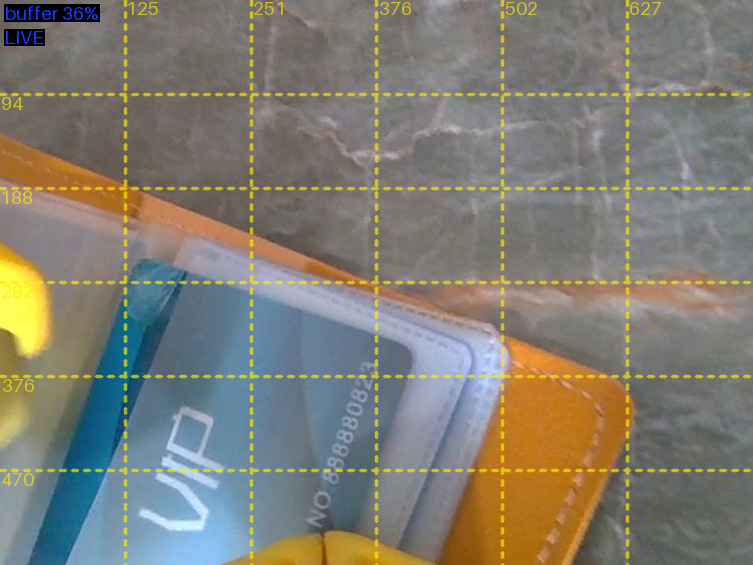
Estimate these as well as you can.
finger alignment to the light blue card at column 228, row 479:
left 1.7 centimetres, up 0.7 centimetres
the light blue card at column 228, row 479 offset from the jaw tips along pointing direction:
1.1 centimetres
